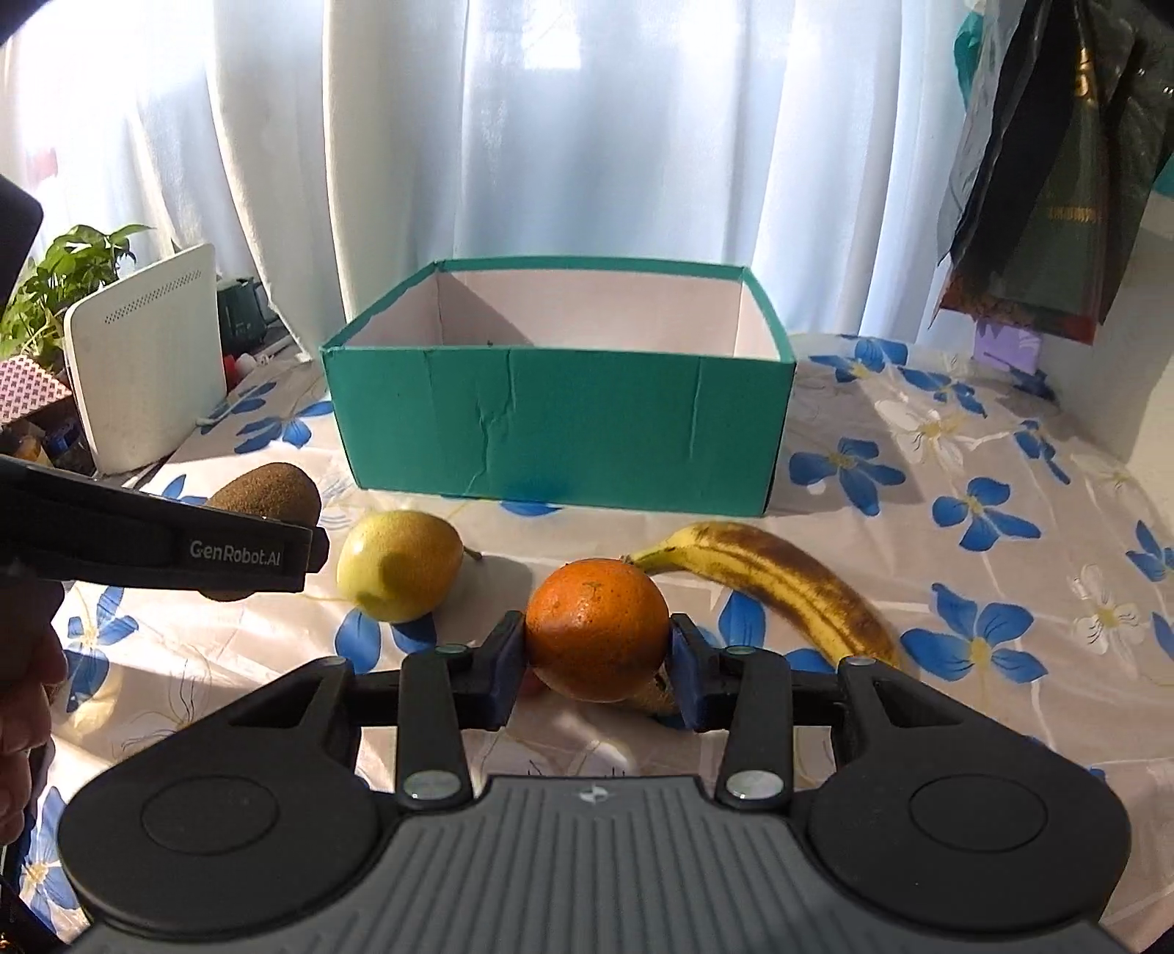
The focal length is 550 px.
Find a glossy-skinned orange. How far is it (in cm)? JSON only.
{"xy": [596, 627], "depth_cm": 12.1}
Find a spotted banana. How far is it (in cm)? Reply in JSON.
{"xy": [777, 579], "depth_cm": 26.8}
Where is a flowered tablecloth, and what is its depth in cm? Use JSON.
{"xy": [954, 470], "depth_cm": 38.6}
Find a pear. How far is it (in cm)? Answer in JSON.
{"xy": [400, 561], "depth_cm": 25.0}
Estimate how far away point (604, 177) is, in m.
0.524
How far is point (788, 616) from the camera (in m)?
0.271
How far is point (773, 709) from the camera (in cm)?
7.5
